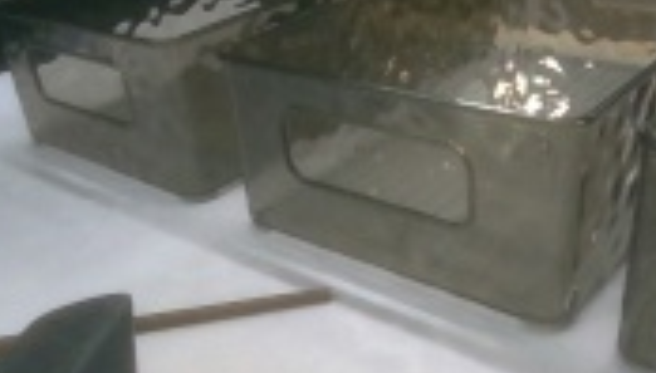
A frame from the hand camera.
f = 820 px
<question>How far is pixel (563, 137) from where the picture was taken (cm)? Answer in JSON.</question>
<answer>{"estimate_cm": 24.3}</answer>
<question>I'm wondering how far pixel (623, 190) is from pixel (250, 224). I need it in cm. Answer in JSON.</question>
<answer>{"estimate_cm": 15.9}</answer>
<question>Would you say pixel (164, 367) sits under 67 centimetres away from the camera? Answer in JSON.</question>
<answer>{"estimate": true}</answer>
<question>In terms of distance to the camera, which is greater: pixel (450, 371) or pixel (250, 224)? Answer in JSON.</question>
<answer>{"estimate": "pixel (250, 224)"}</answer>
